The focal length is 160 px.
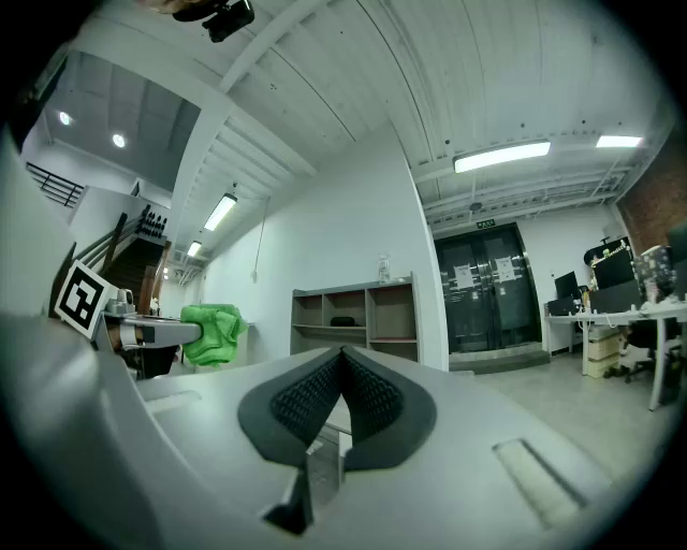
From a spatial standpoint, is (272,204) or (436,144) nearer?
(436,144)

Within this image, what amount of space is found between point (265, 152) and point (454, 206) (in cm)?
284.1

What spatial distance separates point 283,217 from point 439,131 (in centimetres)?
204.7

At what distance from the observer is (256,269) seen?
1.941 meters

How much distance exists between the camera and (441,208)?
7.731ft

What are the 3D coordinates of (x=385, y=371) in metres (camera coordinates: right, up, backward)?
(0.021, -0.052, -0.075)

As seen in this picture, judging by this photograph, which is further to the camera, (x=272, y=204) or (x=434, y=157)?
(x=272, y=204)

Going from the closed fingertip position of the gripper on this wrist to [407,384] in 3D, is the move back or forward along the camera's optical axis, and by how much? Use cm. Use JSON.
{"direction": "back", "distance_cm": 4.5}

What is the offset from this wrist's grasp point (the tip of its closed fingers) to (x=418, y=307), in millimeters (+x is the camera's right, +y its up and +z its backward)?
(361, -127, -624)

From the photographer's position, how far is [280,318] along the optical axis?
143.4 cm

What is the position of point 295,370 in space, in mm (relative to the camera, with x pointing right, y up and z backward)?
(-25, -52, -75)

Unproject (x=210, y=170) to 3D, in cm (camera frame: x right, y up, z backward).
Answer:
(-183.7, 137.8, -164.3)

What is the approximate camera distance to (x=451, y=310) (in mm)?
2949

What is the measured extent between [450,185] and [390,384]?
9.236 ft

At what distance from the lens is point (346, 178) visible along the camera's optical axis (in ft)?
4.598

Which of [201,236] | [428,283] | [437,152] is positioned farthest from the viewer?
[201,236]

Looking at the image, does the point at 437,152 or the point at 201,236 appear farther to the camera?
the point at 201,236

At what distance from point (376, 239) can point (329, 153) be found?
4.436ft

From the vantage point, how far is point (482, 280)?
271.7cm

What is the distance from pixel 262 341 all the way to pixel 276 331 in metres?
0.288

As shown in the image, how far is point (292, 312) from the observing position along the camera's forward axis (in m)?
1.159

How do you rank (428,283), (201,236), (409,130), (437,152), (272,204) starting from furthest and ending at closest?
(201,236) → (272,204) → (437,152) → (409,130) → (428,283)

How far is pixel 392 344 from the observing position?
0.781 metres

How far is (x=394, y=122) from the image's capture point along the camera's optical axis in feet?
4.186

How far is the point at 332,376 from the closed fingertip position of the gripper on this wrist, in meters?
0.021

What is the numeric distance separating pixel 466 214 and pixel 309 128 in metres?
3.002

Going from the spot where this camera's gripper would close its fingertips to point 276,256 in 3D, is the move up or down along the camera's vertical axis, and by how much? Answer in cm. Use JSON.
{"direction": "up", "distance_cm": 21.0}
